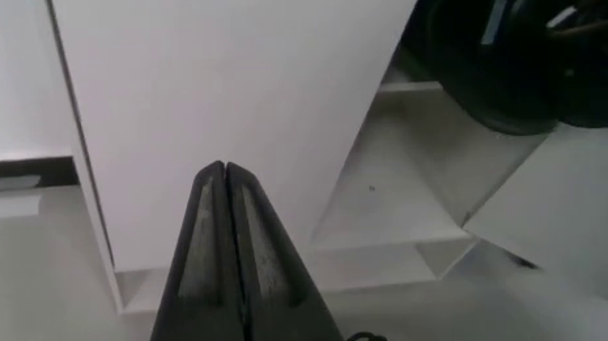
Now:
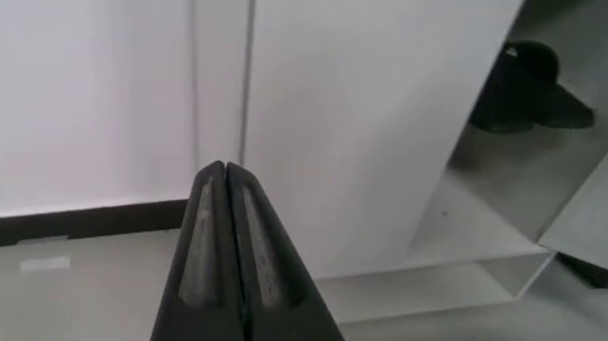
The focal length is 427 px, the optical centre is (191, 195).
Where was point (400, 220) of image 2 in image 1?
[300, 202]
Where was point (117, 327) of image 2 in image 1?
[11, 296]
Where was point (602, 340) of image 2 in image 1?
[517, 325]
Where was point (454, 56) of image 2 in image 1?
[337, 18]
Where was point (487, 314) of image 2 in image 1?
[406, 294]
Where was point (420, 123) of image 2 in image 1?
[305, 98]
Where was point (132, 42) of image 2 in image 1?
out of view
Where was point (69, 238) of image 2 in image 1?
out of view
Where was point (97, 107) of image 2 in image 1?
out of view
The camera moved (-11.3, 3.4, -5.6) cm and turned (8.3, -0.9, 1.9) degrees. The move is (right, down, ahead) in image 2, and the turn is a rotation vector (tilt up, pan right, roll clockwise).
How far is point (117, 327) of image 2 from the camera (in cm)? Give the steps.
Match in image 1: (11, 296)
Lens distortion: small
Without the rotation = (11, 296) rotated by (-8.3, 0.9, -1.9) degrees = (15, 369)
Shift in x = 15 − 117 = -102 px
Pixels from centre = 15 − 191 = -176 px
Depth = (focal length × move right − pixels from centre × move ahead) ÷ shift = (427 × (-11.3) − (-176) × (-5.6)) ÷ (-102) = (-4825.1 − 985.6) ÷ (-102) = -5810.7 ÷ (-102) = 57.0 cm
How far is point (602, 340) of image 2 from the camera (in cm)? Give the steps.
Match in image 1: (517, 325)
Lens distortion: too large to triangulate
Estimated depth ≈ 55.2 cm
